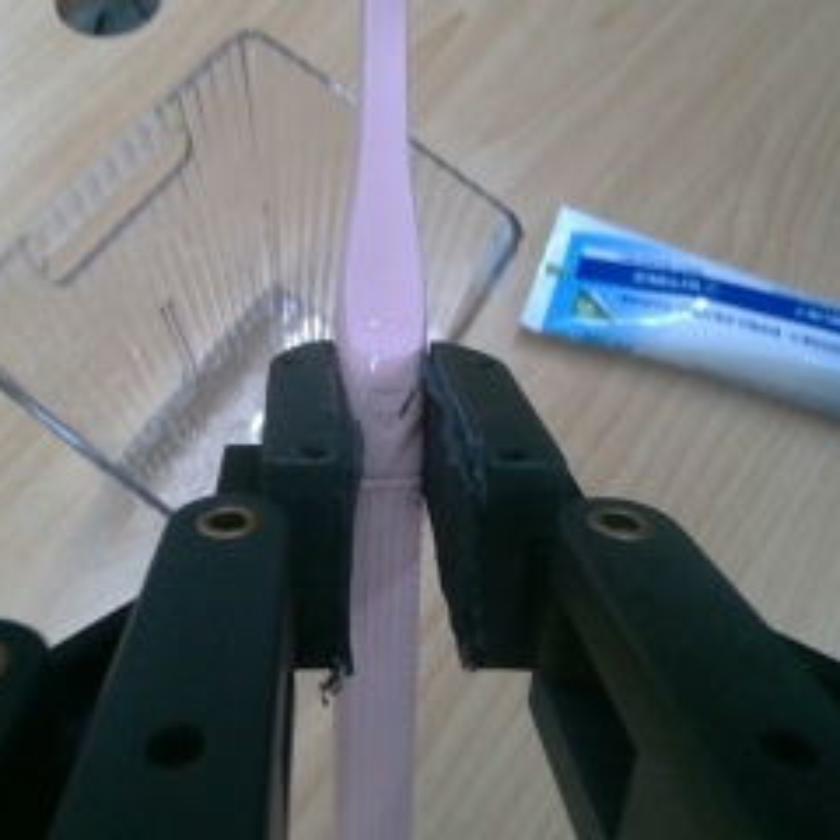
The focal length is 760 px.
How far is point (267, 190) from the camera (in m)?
0.25
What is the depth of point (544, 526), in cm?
8.2
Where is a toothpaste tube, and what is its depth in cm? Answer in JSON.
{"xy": [628, 295], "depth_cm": 28.0}
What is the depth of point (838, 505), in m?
0.27
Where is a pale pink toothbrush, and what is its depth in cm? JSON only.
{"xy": [379, 306], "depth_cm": 11.4}
